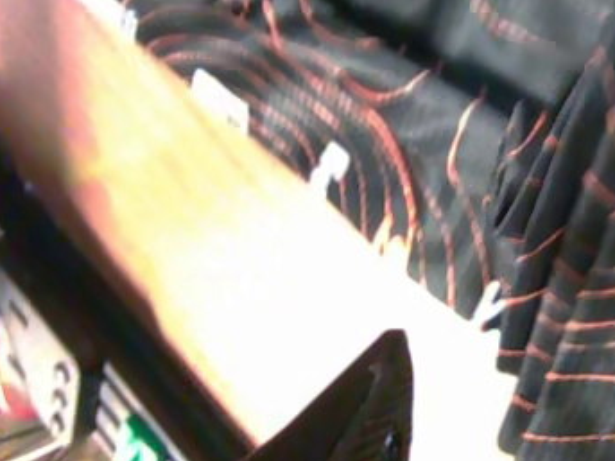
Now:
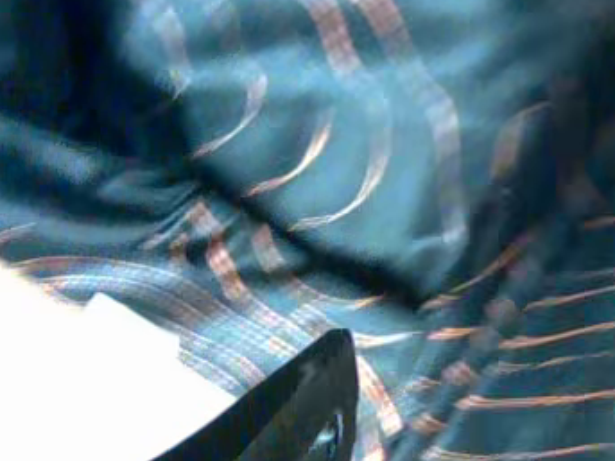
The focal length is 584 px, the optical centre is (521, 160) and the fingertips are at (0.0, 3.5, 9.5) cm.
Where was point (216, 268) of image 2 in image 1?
[266, 21]
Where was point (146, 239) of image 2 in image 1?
out of view
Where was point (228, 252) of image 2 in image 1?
[273, 5]
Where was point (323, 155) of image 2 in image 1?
out of view
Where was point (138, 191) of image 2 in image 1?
out of view
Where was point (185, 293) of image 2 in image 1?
[252, 61]
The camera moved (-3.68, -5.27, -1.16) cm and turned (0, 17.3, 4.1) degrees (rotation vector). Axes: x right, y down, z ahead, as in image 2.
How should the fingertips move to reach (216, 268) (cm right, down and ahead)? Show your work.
Same point in image 1: (266, 21)
Lens distortion: small
Corrected for the turn = (266, 21) rotated by (0, -17.3, -4.1) degrees = (3, 21)
Disparity in y = 21 − 268 = -247 px
Pixels from centre = 21 − 160 = -139 px
Depth = (focal length × move down − pixels from centre × move ahead) ÷ disparity = (584 × (-5.27) − (-139) × (-1.16)) ÷ (-247) = (-3077.68 − 161.24) ÷ (-247) = -3238.92 ÷ (-247) = 13.1 cm
Right of the camera = (x − centre x) × depth ÷ focal length = (216 − 521) × 13.1 ÷ 584 = -6.8 cm
Down from the camera = (y − centre y) × depth ÷ focal length = (268 − 160) × 13.1 ÷ 584 = 2.4 cm
From the fingertips = (right, down, depth) − fingertips = (-6.8, 2.4, 13.1) − (0.0, 3.5, 9.5) = (-6.8, -1.1, 3.6) cm
Would closing now pinch that exact spot? no
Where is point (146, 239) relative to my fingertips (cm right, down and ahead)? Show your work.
Same point in image 1: out of view, so can't triangulate
Depth ≈ 13.1 cm
Right of the camera = (x − centre x) × depth ÷ focal length = (146 − 521) × 13.1 ÷ 584 = -8.4 cm
Down from the camera = (y − centre y) × depth ÷ focal length = (239 − 160) × 13.1 ÷ 584 = 1.8 cm
From the fingertips = (right, down, depth) − fingertips = (-8.4, 1.8, 13.1) − (0.0, 3.5, 9.5) = (-8.4, -1.7, 3.6) cm
Would closing now pinch that exact spot? no
